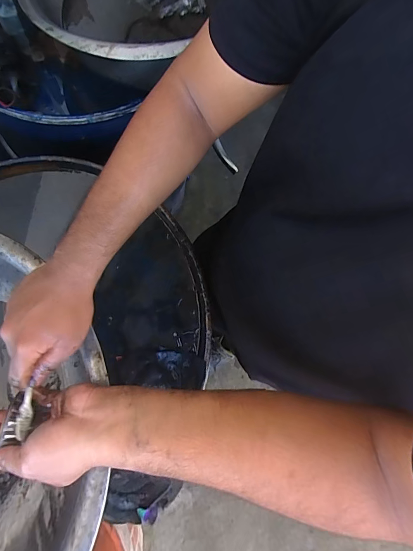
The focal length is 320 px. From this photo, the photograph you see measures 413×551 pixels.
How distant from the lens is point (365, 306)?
0.771ft

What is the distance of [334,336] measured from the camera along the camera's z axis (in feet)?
0.882

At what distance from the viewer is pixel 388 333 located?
0.222 m

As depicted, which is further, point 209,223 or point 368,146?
point 209,223

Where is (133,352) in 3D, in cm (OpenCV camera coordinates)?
(-11.8, 11.5, 50.3)

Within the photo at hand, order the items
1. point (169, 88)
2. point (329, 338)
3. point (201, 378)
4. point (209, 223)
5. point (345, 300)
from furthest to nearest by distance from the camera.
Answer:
point (209, 223) → point (201, 378) → point (169, 88) → point (329, 338) → point (345, 300)

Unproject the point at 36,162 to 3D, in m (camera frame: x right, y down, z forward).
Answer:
(-0.305, -0.202, 0.512)

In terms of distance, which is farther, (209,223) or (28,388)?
(209,223)

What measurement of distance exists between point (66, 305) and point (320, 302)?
23.3cm

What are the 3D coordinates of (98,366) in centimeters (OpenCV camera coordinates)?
(-12.8, 10.2, 37.0)

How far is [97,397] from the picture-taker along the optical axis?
0.301 m

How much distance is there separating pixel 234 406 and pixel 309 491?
7.4cm

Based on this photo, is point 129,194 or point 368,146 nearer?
point 368,146

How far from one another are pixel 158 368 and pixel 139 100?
0.450 m

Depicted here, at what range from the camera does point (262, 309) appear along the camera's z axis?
353 millimetres

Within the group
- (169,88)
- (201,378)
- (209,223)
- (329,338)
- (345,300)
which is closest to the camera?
(345,300)

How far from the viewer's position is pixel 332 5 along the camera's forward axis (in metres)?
0.190

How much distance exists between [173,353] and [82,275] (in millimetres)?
224

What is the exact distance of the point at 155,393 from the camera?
310mm

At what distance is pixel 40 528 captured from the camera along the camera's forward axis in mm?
420

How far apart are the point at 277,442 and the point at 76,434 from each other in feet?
0.545

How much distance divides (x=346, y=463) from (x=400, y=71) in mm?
267

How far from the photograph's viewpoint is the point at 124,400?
0.978 feet
